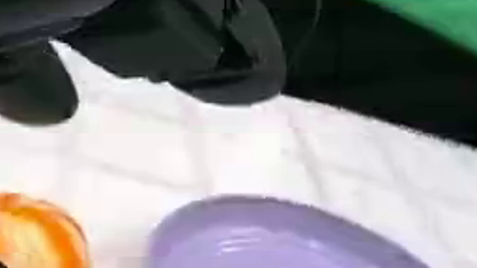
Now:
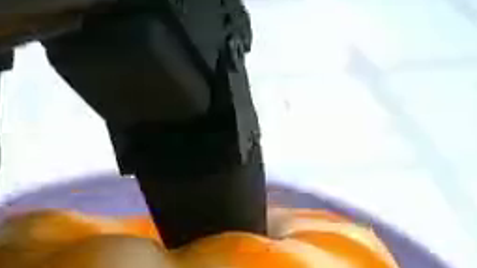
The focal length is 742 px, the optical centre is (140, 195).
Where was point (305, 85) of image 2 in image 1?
[373, 185]
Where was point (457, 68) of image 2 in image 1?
[467, 209]
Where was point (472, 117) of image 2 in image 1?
[476, 243]
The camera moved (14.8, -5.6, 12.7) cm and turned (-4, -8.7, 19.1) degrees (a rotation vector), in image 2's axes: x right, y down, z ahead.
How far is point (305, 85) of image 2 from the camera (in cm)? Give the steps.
Same point in image 1: (373, 185)
Lens distortion: small
Without the rotation = (373, 185) rotated by (4, 8.7, -19.1) degrees = (478, 31)
Disparity in x = 478 − 305 = 173 px
Pixels from centre = 478 − 140 = 338 px
Depth = (focal length × move right − pixels from centre × move ahead) ÷ disparity = (742 × 14.8 − 338 × 12.7) ÷ 173 = (10981.6 − 4292.6) ÷ 173 = 6689 ÷ 173 = 38.7 cm
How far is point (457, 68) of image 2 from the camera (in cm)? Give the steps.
Same point in image 1: (467, 209)
Lens distortion: small
Without the rotation = (467, 209) rotated by (4, 8.7, -19.1) degrees = (589, 20)
Disparity in x = 589 − 457 = 132 px
Pixels from centre = 589 − 140 = 449 px
Depth = (focal length × move right − pixels from centre × move ahead) ÷ disparity = (742 × 14.8 − 449 × 12.7) ÷ 132 = (10981.6 − 5702.3) ÷ 132 = 5279.3 ÷ 132 = 40.0 cm
